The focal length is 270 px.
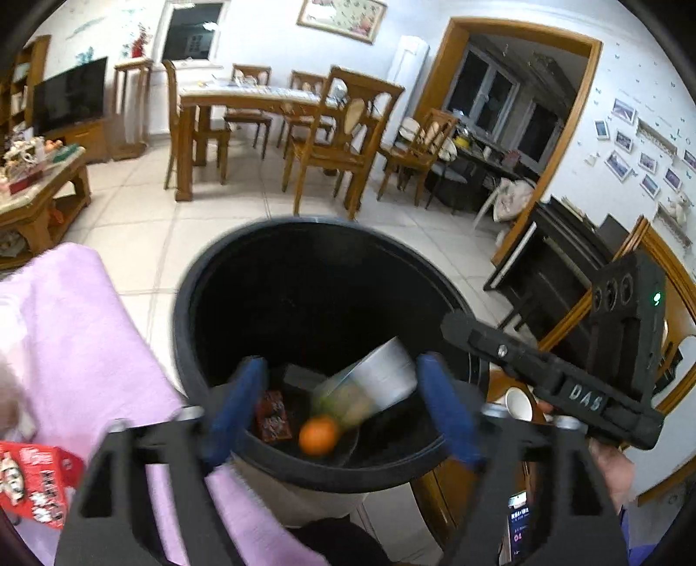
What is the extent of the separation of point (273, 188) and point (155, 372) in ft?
7.24

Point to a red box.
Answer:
[33,483]

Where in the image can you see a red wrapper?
(272,418)

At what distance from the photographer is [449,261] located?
6.768 ft

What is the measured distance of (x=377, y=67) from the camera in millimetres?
2630

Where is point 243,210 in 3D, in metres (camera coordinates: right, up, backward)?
(-0.685, 0.569, -1.742)

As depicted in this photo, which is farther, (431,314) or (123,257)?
(123,257)

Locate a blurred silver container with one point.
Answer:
(374, 379)

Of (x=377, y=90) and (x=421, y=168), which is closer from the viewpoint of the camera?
(x=377, y=90)

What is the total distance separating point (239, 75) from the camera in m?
2.15

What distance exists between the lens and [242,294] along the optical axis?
265 mm

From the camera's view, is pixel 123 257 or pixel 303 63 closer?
pixel 123 257

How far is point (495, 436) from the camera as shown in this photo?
0.06 meters

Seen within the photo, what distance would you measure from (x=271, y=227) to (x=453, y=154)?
9.198ft

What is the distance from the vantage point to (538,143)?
3366 mm

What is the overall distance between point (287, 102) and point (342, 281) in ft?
5.13

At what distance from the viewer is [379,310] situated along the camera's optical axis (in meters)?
0.35

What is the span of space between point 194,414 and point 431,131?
309.2cm

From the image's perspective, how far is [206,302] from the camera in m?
0.20

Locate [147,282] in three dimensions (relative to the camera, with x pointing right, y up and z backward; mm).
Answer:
(-956, 44, -1084)

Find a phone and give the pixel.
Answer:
[520, 523]
